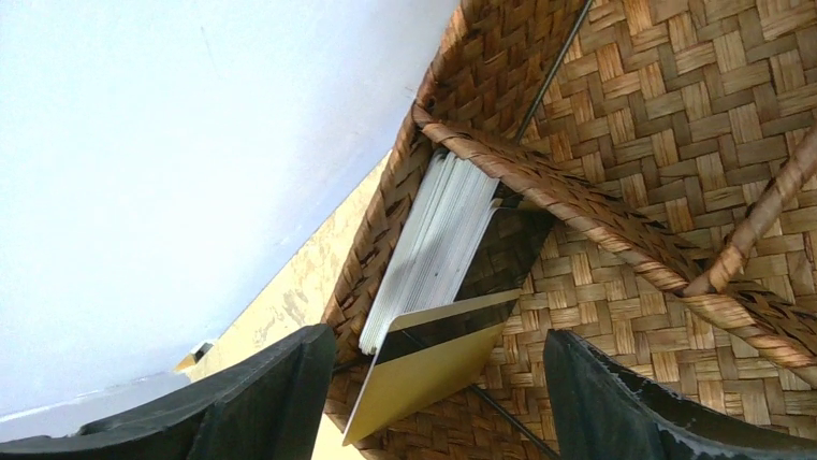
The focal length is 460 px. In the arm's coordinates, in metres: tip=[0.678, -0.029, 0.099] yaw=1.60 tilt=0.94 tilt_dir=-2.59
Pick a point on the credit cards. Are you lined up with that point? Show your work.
Credit cards: at (435, 242)
Going straight down, the gripper lands at: (532, 307)
Error right in the picture ≈ -0.010 m
Error up in the picture ≈ 0.029 m
Picture right, in the arm's axes = (cos(yaw), sin(yaw)) = (cos(1.60), sin(1.60)) = (-0.029, 1.000)
Picture up, in the arm's axes = (-sin(yaw), cos(yaw)) = (-1.000, -0.029)
Move = error right × picture right + error up × picture up = -0.010 × (-0.029, 1.000) + 0.029 × (-1.000, -0.029) = (-0.029, -0.011) m
New position = tip + move = (0.678, -0.029) + (-0.029, -0.011) = (0.649, -0.040) m
Distance to move = √((-0.029)² + (-0.011)²) = 0.031 m
Lined up (within 0.02 m)? 0.031 ≥ 0.02, so no
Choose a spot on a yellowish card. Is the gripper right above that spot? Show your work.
Yellowish card: at (429, 371)
Going straight down, the gripper lands at: (532, 307)
Error right in the picture ≈ -0.019 m
Error up in the picture ≈ -0.020 m
Picture right, in the arm's axes = (cos(yaw), sin(yaw)) = (cos(1.60), sin(1.60)) = (-0.029, 1.000)
Picture up, in the arm's axes = (-sin(yaw), cos(yaw)) = (-1.000, -0.029)
Move = error right × picture right + error up × picture up = -0.019 × (-0.029, 1.000) + (-0.020) × (-1.000, -0.029) = (0.021, -0.018) m
New position = tip + move = (0.678, -0.029) + (0.021, -0.018) = (0.699, -0.047) m
Distance to move = √(0.021² + (-0.018)²) = 0.028 m
Lined up (within 0.02 m)? 0.028 ≥ 0.02, so no
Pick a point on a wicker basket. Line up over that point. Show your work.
Wicker basket: at (698, 151)
Going straight down, the gripper lands at: (532, 307)
Error right in the picture ≈ 0.065 m
Error up in the picture ≈ 0.063 m
Picture right, in the arm's axes = (cos(yaw), sin(yaw)) = (cos(1.60), sin(1.60)) = (-0.029, 1.000)
Picture up, in the arm's axes = (-sin(yaw), cos(yaw)) = (-1.000, -0.029)
Move = error right × picture right + error up × picture up = 0.065 × (-0.029, 1.000) + 0.063 × (-1.000, -0.029) = (-0.065, 0.063) m
New position = tip + move = (0.678, -0.029) + (-0.065, 0.063) = (0.613, 0.034) m
Distance to move = √((-0.065)² + 0.063²) = 0.091 m
Lined up already (within 0.02 m)? 0.091 ≥ 0.02, so no
